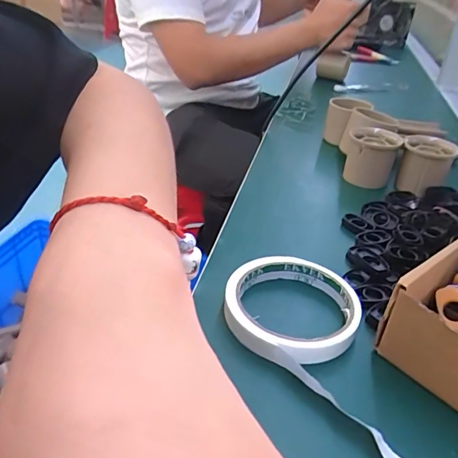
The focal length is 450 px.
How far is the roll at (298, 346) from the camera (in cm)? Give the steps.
Edge pixels: (223, 310), (361, 310)
Actual size ≈ 9.6 cm
Size in pixels = 361 - 223 = 138 px
Distance from the camera = focal length · actual size / size in pixels = 450 · 9.6 / 138 = 31.3 cm
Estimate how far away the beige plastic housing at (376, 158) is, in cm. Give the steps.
Edge pixels: (378, 127), (367, 189)
Actual size ≈ 7.0 cm
Size in pixels = √((378 - 367)² + (189 - 127)²) = 63 px
Distance from the camera = focal length · actual size / size in pixels = 450 · 7.0 / 63 = 50.0 cm
